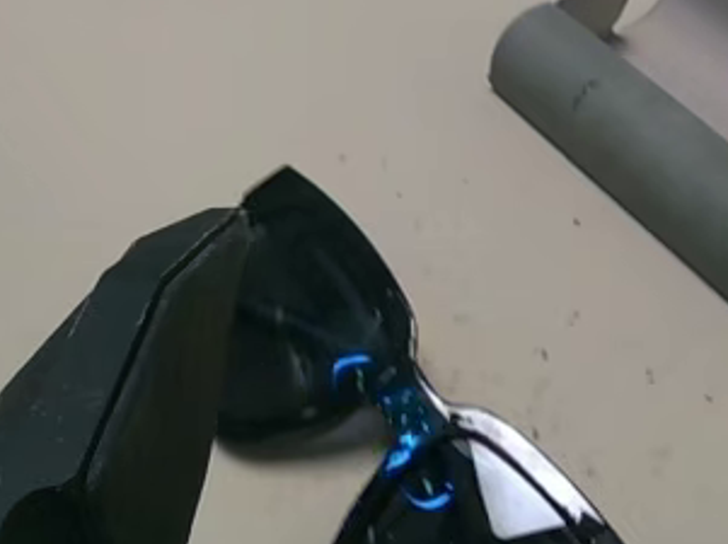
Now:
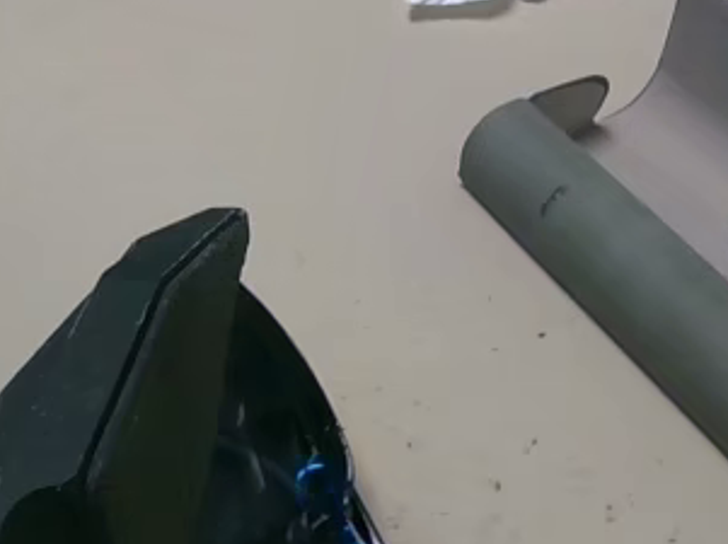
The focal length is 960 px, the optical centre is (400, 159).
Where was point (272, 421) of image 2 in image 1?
[334, 292]
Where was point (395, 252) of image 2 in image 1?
[433, 149]
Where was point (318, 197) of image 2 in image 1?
[355, 100]
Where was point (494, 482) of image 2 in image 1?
[541, 351]
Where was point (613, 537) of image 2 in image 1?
[653, 397]
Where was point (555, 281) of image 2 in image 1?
[586, 174]
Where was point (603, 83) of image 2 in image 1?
out of view
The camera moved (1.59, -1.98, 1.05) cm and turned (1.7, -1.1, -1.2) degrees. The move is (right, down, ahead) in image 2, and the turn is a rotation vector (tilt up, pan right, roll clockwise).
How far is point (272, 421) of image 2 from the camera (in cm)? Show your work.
Same point in image 1: (334, 292)
Lens distortion: small
Corrected for the turn = (334, 292) rotated by (-1.7, 1.1, 1.2) degrees = (349, 320)
Parallax in y = 320 - 421 = -101 px
Pixels from centre = 320 - 159 = 161 px
Depth = (focal length * move down - pixels from centre * move ahead) / parallax = (960 * (-1.98) - 161 * 1.05) / (-101) = (-1900.8 - 169.05) / (-101) = -2069.85 / (-101) = 20.5 cm
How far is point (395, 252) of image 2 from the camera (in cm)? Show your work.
Same point in image 1: (433, 149)
Lens distortion: small
Corrected for the turn = (433, 149) rotated by (-1.7, 1.1, 1.2) degrees = (451, 178)
Parallax in y = 178 - 252 = -74 px
Pixels from centre = 178 - 159 = 19 px
Depth = (focal length * move down - pixels from centre * move ahead) / parallax = (960 * (-1.98) - 19 * 1.05) / (-74) = (-1900.8 - 19.95) / (-74) = -1920.75 / (-74) = 26.0 cm
